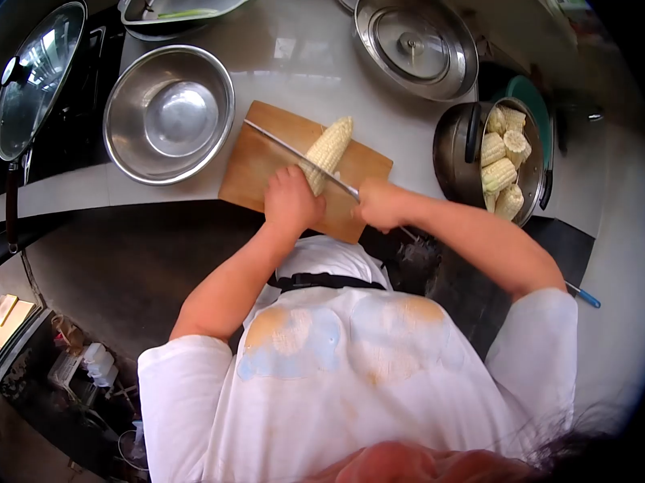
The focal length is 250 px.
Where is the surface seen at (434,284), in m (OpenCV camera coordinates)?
(0.854, 0.323, 1.715)

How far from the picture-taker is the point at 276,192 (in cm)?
38.4

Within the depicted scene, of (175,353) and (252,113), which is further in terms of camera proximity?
(252,113)

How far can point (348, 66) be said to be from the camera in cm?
41.8

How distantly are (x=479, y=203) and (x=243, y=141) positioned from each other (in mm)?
474

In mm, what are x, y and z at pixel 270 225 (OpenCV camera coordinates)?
(-79, -25, 372)

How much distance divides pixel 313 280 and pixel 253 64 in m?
0.484

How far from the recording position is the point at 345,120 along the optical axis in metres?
0.402

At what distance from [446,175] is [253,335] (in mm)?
504

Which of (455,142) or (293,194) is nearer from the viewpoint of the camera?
(293,194)

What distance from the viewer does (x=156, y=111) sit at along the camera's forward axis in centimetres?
35.5

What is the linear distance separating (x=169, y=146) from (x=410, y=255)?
145.7 centimetres

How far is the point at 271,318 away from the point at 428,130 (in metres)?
0.518

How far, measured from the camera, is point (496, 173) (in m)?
0.386

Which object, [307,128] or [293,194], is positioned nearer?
[293,194]

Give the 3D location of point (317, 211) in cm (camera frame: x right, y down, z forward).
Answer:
(-0.8, -4.8, 40.1)

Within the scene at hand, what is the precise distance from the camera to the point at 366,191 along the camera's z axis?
0.340m

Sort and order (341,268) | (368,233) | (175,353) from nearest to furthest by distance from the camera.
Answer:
(175,353) < (341,268) < (368,233)

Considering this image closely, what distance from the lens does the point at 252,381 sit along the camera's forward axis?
0.179m

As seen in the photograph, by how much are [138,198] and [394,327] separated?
518 mm

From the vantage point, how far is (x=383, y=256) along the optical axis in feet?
4.966

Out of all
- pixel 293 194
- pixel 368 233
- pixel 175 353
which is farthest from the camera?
pixel 368 233

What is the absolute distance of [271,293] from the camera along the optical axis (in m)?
0.420
